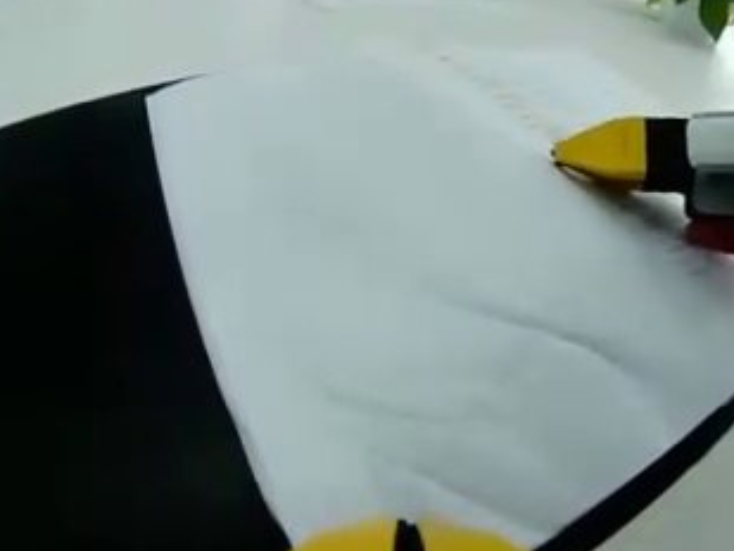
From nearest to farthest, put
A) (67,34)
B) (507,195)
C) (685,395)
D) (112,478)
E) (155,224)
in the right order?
(112,478)
(685,395)
(155,224)
(507,195)
(67,34)

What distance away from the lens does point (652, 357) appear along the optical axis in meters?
0.16

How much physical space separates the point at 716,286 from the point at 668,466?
3.99 inches

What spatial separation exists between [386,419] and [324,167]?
12.7 cm

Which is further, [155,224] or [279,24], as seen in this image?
[279,24]

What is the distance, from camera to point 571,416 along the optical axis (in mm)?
143

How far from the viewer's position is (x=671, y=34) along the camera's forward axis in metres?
0.67

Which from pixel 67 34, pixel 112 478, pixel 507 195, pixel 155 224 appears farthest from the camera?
pixel 67 34

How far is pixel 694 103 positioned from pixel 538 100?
0.24m

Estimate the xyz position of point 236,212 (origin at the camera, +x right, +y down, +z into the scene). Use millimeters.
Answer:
(-54, -26, 200)

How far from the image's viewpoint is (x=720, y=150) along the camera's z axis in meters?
0.16

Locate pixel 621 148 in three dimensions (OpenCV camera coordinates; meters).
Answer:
(0.111, -0.057, 0.195)

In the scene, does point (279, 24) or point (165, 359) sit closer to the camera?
point (165, 359)

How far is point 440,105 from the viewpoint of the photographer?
27.7 centimetres

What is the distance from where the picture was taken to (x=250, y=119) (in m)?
0.25

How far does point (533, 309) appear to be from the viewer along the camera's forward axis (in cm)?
17.2

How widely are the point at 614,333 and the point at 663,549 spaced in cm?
8.1

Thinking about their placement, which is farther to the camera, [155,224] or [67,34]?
[67,34]

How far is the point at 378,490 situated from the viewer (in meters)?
0.12

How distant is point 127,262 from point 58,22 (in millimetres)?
414

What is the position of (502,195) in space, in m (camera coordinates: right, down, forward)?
(0.061, -0.036, 0.219)

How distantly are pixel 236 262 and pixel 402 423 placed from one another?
8.5cm

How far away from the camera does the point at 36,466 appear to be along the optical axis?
0.12 meters
